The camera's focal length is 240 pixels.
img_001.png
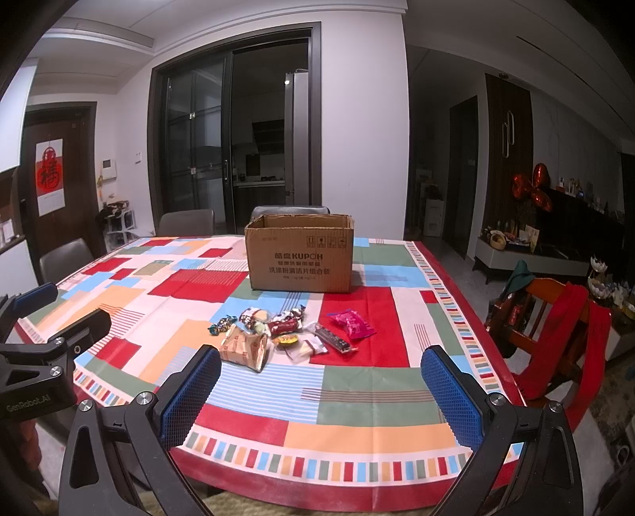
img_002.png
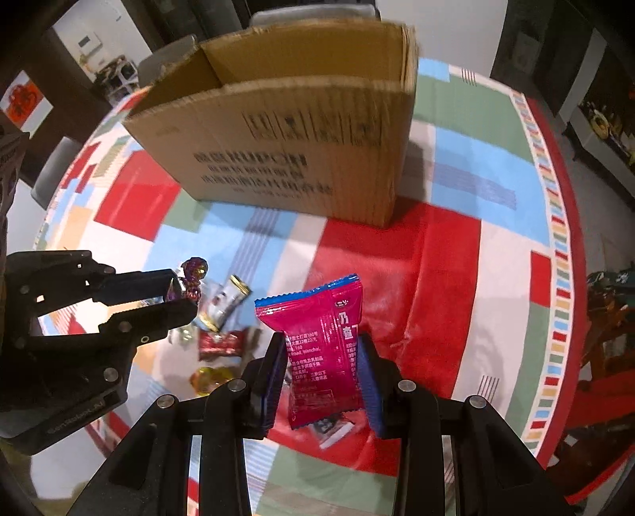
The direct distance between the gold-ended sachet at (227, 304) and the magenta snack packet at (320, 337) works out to one hundred thirty-six millimetres.
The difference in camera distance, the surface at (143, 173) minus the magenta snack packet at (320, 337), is two hundred nine millimetres.
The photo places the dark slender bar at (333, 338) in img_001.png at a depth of three hundred ninety-one millimetres.
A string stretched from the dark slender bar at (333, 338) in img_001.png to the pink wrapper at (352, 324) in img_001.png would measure forty-seven millimetres.
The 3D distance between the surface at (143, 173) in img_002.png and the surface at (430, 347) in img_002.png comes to four hundred ninety-four millimetres.
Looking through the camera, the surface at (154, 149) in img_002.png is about one hundred sixty-five millimetres away.
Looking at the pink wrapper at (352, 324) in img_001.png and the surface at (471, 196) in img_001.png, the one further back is the surface at (471, 196) in img_001.png.
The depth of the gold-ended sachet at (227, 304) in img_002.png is two hundred seventeen millimetres.
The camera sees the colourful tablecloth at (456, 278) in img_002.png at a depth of two hundred four millimetres.
